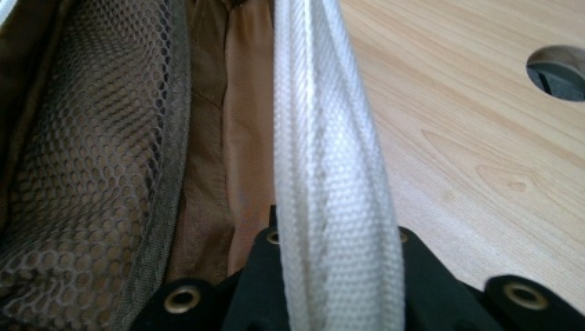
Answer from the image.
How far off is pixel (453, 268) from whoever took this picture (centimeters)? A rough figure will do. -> Looks like 16 centimeters.
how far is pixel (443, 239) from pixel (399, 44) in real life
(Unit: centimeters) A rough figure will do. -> Approximately 15 centimeters.
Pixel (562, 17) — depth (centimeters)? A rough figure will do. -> 23 centimeters or so.
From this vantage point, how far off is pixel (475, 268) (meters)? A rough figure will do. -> Depth: 0.16 meters.
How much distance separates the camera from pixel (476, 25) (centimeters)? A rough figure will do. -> Looks like 23 centimeters.
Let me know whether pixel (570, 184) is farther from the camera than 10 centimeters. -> Yes.
